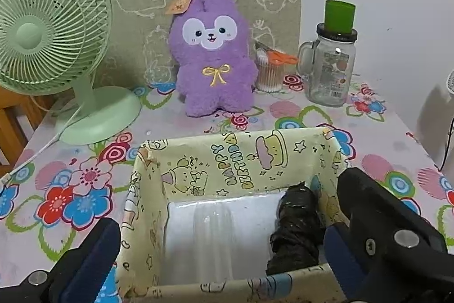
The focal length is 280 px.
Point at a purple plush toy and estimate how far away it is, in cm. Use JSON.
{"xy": [208, 38], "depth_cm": 42.9}
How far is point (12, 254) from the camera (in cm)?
26.4
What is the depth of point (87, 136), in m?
0.43
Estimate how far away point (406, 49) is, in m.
0.55
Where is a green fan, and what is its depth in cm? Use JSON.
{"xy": [41, 10], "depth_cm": 25.1}
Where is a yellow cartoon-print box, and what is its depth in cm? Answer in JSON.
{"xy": [256, 162], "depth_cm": 28.7}
